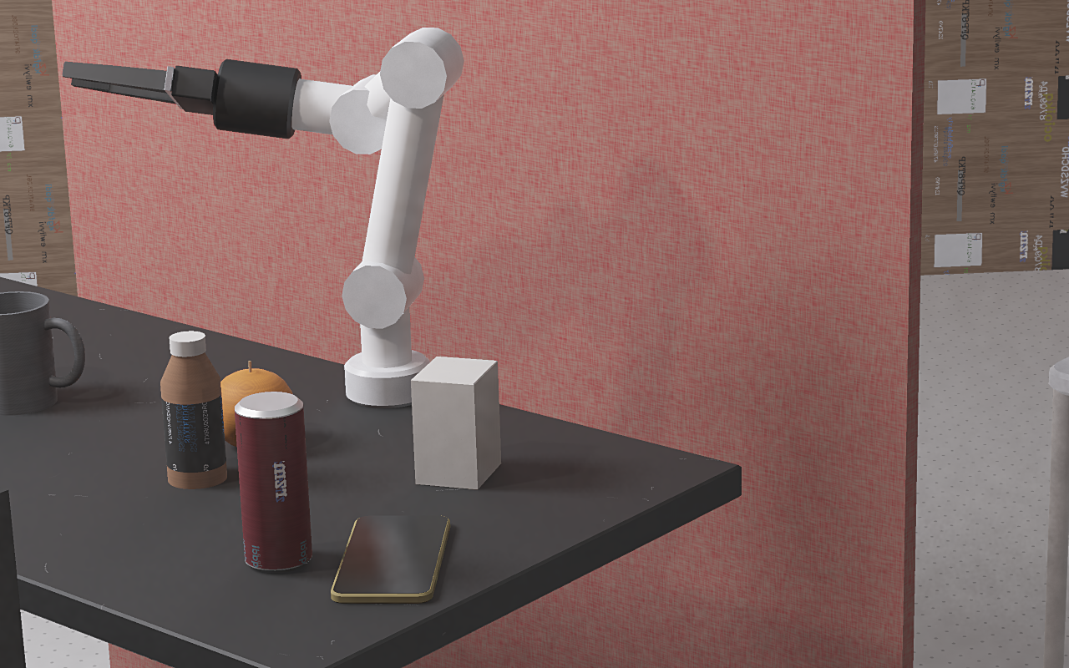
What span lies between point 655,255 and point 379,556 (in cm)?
62.7

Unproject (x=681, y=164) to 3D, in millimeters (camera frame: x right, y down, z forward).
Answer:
(143, -164, 2439)

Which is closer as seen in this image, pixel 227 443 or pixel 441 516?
pixel 441 516

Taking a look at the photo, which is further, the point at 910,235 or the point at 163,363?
the point at 163,363

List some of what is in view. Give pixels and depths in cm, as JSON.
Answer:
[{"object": "bottle", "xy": [193, 415], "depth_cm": 212.2}, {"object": "box", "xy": [456, 422], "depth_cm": 210.7}]

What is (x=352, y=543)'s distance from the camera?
199.6cm

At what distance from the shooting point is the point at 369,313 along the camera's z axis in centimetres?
230.3

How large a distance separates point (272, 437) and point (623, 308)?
2.241 feet

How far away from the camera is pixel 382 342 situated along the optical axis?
2.320m

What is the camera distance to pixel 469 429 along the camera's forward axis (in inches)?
82.89

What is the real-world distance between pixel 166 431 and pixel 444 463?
239mm

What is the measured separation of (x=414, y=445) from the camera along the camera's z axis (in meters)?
2.125

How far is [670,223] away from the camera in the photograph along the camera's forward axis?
97.14 inches

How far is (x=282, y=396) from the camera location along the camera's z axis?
195.4 cm

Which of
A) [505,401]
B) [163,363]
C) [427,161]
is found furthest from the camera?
[505,401]

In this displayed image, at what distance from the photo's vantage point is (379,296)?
2.296 meters

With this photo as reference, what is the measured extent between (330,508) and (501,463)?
171 mm

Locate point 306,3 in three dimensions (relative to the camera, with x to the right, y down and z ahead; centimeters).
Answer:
(-24.6, -35.6, 272.0)
